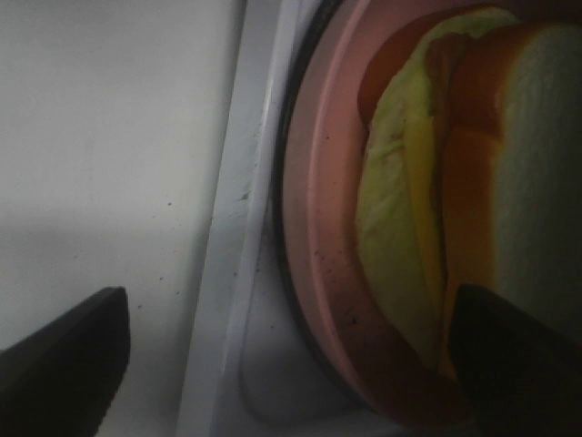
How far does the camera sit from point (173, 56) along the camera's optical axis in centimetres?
19.4

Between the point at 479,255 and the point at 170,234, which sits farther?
the point at 170,234

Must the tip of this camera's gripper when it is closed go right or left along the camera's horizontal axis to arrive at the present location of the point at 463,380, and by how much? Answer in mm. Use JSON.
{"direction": "right", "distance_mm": 43}

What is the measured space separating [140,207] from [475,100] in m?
0.143

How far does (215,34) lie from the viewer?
203 mm

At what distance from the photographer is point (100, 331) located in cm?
10.1

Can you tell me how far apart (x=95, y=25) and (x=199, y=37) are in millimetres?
42

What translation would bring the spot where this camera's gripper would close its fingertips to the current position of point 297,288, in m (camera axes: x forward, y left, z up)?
(0.042, -0.002, 0.000)

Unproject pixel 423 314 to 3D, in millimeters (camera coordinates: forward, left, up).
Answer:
(197, -57, -49)

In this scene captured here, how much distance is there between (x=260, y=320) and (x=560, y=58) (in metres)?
0.162

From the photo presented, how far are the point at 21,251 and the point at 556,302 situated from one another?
0.736ft

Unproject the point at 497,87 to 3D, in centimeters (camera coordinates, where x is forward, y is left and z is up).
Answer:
(17.3, -7.8, 4.3)

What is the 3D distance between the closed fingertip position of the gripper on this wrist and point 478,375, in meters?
0.047

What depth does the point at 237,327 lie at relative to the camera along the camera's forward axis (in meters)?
0.170

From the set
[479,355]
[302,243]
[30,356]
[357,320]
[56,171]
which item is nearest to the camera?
[30,356]

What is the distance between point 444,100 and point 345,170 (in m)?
0.050

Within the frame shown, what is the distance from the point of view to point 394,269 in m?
0.192

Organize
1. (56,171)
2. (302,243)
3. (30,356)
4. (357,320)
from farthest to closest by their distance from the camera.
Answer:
(357,320) > (56,171) > (302,243) > (30,356)

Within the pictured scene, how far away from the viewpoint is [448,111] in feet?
0.619

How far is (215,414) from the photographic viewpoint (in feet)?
0.543

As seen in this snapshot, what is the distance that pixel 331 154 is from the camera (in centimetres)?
18.3

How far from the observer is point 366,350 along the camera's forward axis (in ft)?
0.639

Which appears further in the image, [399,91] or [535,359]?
[399,91]

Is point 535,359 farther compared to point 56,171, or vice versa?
point 56,171

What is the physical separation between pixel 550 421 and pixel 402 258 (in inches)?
4.39

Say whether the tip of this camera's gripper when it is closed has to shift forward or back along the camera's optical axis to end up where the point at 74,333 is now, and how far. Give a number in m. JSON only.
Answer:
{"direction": "back", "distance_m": 0.029}

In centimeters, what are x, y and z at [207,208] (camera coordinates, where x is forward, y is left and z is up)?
(21.1, 3.9, -0.4)
